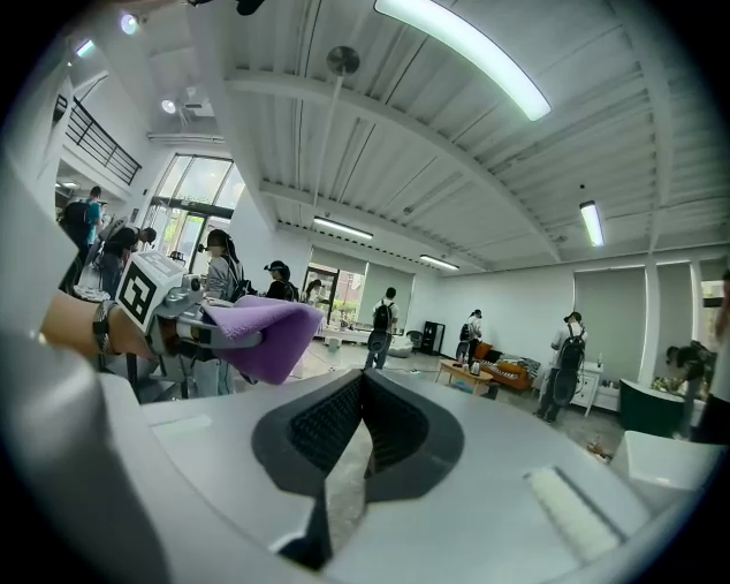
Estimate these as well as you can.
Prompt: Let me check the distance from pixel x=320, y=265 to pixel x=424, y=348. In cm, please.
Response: 425.6 centimetres

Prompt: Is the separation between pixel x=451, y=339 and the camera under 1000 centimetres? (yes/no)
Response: yes

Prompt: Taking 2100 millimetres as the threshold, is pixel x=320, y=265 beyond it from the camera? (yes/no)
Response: yes

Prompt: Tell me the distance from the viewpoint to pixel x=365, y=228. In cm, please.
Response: 389.4 centimetres

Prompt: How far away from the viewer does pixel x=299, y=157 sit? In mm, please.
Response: 1909 millimetres

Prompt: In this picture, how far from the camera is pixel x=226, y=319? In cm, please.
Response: 15.0 centimetres

